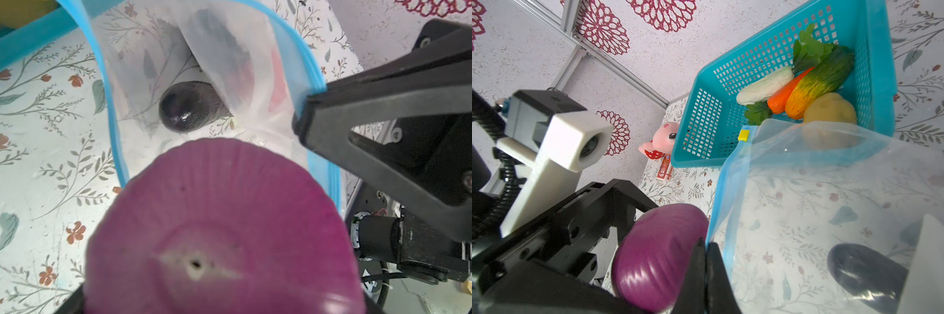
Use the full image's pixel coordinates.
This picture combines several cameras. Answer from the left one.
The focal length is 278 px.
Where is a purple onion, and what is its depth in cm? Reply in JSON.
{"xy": [221, 261], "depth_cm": 6.0}
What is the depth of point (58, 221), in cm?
24.2
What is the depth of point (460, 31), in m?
0.11
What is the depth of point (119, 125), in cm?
28.0
